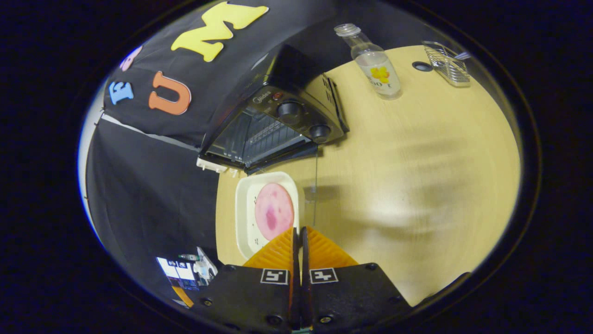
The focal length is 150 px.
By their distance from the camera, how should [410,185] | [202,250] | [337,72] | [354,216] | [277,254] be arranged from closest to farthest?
1. [277,254]
2. [410,185]
3. [354,216]
4. [337,72]
5. [202,250]

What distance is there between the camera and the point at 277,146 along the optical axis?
38.4cm

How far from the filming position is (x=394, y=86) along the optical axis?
19.4 centimetres

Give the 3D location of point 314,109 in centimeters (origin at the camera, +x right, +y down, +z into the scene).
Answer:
(2.4, -10.0, 20.2)

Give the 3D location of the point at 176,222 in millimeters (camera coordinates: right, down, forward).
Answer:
(-998, 490, 851)

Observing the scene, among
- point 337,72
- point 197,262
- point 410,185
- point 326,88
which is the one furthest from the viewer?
point 197,262

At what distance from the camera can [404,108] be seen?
0.212 m

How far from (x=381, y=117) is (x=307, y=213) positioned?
0.894 ft

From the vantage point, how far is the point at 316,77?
25.0cm

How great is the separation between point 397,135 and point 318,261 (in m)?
0.253

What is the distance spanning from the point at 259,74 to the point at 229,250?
2.512 feet

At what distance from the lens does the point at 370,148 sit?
0.252m

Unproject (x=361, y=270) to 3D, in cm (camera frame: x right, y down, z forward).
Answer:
(3.5, 6.3, 6.0)

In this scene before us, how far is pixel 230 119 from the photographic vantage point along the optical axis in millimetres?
229

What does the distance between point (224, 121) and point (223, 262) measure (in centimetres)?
80.3

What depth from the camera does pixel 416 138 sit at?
0.191m

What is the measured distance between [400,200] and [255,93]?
27.2cm

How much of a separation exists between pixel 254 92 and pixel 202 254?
138.3 cm

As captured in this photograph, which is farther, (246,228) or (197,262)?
(197,262)

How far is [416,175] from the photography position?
7.13 inches

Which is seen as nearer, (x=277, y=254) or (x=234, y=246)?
(x=277, y=254)

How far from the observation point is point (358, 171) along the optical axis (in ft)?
0.845
